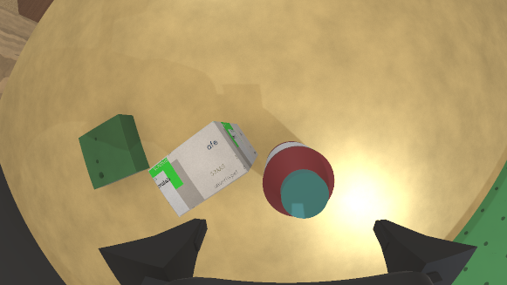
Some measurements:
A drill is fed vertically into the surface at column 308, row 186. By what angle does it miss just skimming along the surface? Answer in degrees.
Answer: 90 degrees
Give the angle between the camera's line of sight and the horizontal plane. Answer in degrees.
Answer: 84 degrees
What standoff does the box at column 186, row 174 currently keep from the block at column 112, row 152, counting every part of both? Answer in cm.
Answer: 6.3 cm
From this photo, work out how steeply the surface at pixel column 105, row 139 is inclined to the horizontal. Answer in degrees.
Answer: 0 degrees
